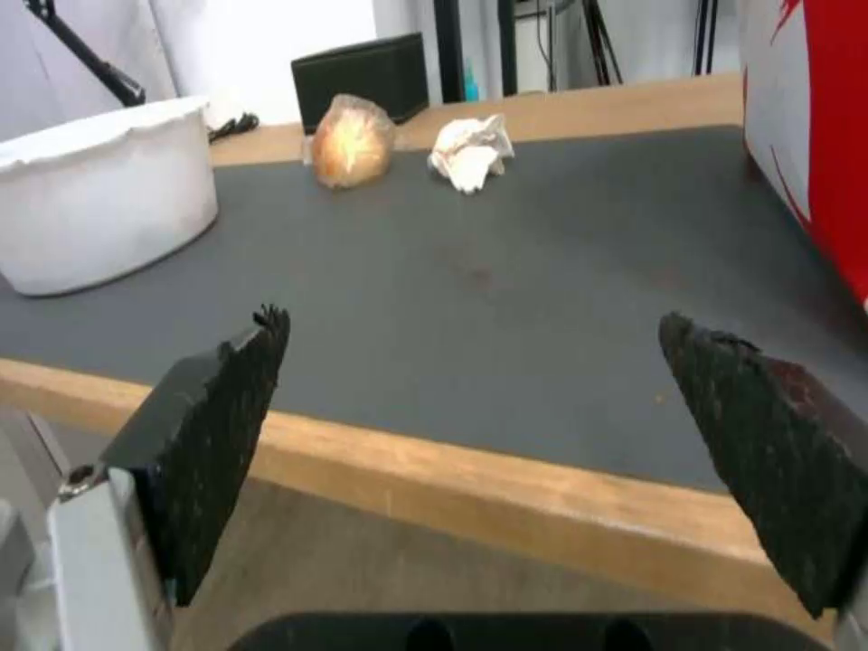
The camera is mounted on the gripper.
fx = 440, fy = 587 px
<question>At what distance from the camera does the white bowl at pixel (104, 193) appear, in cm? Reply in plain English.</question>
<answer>From the viewpoint of this photo, the white bowl at pixel (104, 193) is 36.3cm away.</answer>
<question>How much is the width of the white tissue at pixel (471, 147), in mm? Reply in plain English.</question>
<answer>From the image, the width of the white tissue at pixel (471, 147) is estimated at 87mm.</answer>
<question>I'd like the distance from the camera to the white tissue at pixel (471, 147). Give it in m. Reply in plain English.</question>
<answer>The range from the camera to the white tissue at pixel (471, 147) is 0.442m.</answer>
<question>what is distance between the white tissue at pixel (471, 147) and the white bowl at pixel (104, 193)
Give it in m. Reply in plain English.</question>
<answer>The distance from the white tissue at pixel (471, 147) to the white bowl at pixel (104, 193) is 0.326m.</answer>
